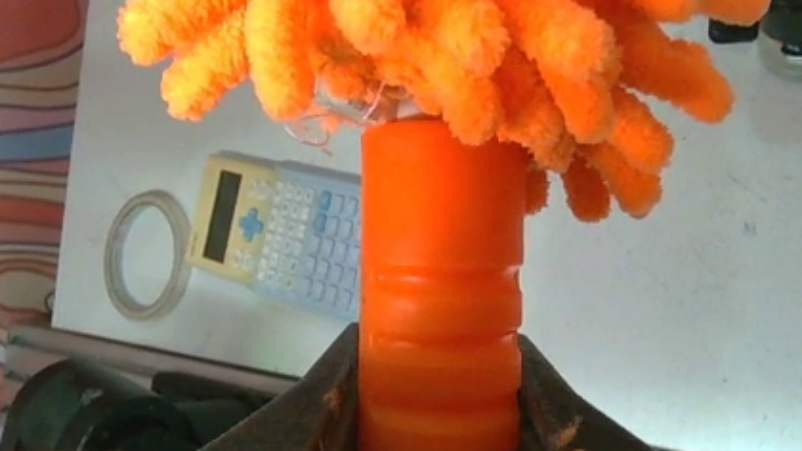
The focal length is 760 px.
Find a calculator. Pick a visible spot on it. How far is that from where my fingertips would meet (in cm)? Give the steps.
Where the fingertips would meet: at (442, 346), depth ≈ 14.9 cm
Calculator: at (275, 230), depth ≈ 46.7 cm
Forward = object depth − fingertip depth = 46.7 − 14.9 = 31.8 cm
Right of the fingertips ≈ -10.6 cm
Down from the fingertips ≈ -3.5 cm
Distance = √(forward² + right² + down²) = √(31.8² + (-10.6)² + (-3.5)²) = 33.7 cm
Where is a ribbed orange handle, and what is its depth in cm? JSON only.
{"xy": [442, 197], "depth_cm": 10.5}
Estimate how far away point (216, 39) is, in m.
0.094
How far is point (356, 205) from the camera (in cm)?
43.7
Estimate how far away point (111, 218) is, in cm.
58.9
